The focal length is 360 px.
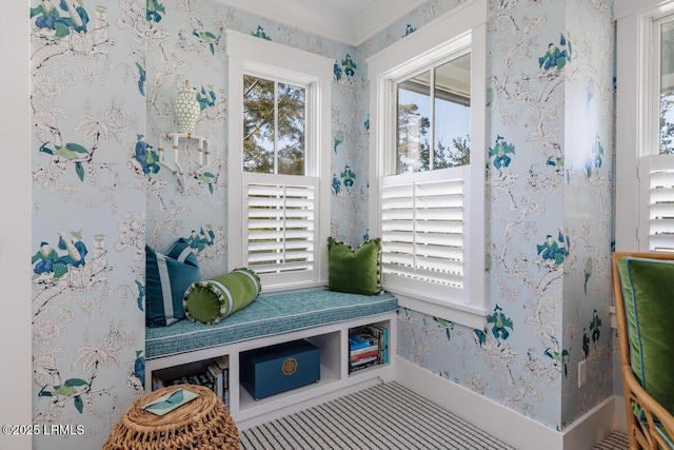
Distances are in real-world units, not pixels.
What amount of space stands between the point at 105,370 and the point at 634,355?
6.63 ft

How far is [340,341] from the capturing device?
2.33 metres

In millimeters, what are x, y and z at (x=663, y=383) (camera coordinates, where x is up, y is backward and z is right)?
(-518, -1177, 1073)

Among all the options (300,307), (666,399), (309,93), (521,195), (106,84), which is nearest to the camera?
(666,399)

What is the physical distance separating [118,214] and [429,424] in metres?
1.93

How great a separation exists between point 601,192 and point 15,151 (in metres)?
2.65

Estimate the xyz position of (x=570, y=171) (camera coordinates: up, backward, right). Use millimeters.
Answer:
(255, -1702, 1107)

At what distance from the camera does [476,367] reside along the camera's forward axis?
2.05 metres

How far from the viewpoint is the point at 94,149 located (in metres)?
1.45

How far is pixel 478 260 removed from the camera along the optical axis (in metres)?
2.00

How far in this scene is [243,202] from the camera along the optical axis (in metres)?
2.45

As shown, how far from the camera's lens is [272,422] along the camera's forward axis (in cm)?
207

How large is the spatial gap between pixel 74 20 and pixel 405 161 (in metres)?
1.99

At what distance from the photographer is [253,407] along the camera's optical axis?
6.61ft

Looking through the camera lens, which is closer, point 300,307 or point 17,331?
point 17,331

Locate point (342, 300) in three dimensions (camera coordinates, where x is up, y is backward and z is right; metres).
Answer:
(-0.51, -2.43, 0.04)

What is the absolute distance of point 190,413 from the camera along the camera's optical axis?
1.32 metres

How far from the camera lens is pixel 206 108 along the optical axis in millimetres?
2320

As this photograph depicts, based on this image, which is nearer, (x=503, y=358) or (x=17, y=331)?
(x=17, y=331)

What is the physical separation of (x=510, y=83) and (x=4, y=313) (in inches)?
95.2

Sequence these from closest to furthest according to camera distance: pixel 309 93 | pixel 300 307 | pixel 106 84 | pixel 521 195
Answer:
pixel 106 84 → pixel 521 195 → pixel 300 307 → pixel 309 93

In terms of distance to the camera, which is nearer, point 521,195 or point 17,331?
point 17,331

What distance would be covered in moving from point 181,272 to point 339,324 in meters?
1.00
